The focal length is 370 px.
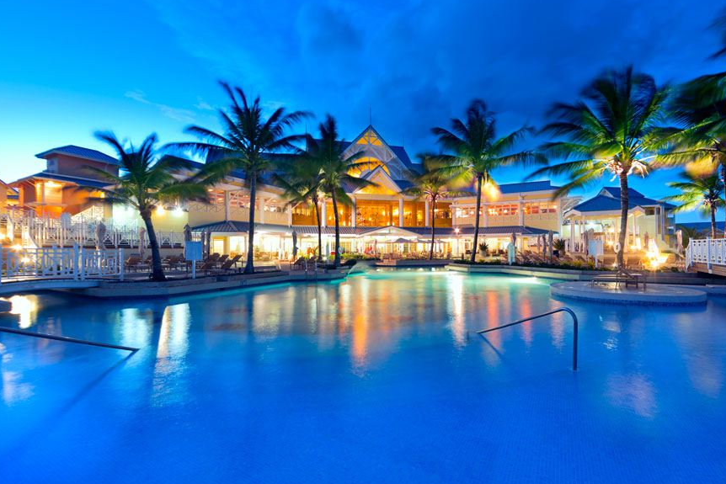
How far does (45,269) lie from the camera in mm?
12305

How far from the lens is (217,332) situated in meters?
8.26

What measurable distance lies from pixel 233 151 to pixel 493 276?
16.5 meters

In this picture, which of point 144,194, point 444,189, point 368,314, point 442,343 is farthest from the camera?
point 444,189

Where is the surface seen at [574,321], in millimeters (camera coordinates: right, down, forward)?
(3142, 1170, 5348)

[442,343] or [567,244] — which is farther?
[567,244]

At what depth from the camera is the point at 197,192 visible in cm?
1637

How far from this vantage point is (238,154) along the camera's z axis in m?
17.9

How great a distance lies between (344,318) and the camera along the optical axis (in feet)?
31.8

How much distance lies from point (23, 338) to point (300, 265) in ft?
51.9

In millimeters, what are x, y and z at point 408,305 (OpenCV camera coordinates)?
(1463, 2005, 11518)

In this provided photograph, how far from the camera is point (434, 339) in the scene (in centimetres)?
735

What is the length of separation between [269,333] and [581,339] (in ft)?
21.2

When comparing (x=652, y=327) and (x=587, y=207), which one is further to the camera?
(x=587, y=207)

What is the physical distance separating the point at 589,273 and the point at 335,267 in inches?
545

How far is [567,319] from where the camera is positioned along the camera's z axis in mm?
9225

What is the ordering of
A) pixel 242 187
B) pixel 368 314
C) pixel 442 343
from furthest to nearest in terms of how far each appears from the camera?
pixel 242 187 → pixel 368 314 → pixel 442 343

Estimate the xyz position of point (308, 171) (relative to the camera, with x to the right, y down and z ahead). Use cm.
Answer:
(-298, -394, 2068)

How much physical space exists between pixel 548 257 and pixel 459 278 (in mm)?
6466

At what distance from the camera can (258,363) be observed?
6.00 metres

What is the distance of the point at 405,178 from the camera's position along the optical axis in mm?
40767

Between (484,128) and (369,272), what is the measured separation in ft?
40.7

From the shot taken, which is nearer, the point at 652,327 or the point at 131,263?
the point at 652,327
